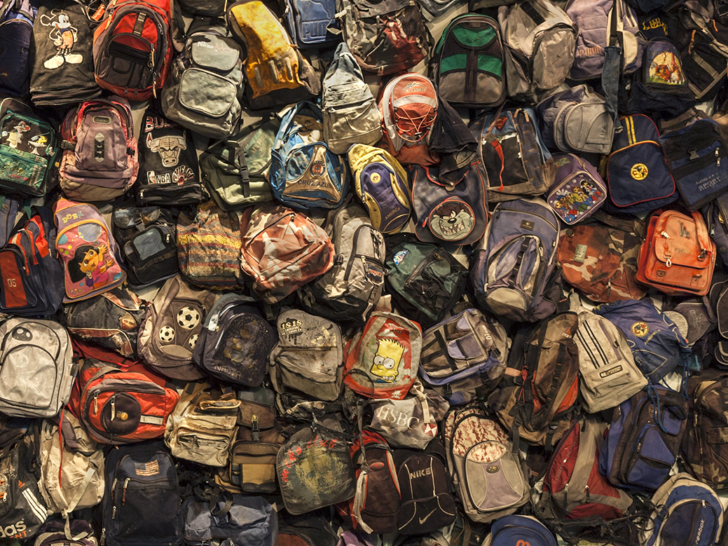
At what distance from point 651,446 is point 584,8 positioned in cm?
231

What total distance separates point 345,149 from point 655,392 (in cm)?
211

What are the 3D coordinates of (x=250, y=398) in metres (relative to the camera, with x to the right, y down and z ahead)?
(-0.61, 0.67, 4.75)

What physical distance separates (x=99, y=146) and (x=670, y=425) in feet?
11.0

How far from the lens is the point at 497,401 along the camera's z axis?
4869mm

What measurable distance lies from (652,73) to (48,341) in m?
3.39

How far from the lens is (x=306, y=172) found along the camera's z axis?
4.48 meters

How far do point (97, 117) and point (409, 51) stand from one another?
161cm

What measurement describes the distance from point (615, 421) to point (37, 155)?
3312 mm

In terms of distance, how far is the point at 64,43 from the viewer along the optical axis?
14.2ft

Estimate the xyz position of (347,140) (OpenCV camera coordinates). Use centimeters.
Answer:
(-9, -67, 459)

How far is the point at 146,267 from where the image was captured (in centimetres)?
452

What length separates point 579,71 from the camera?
15.9ft

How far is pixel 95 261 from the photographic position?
4393 mm

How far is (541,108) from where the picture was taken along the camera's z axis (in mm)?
4858

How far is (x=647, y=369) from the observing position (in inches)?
195

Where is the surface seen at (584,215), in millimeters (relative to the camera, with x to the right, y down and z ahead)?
(1148, -302, 4895)

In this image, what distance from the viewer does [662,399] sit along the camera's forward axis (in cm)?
501
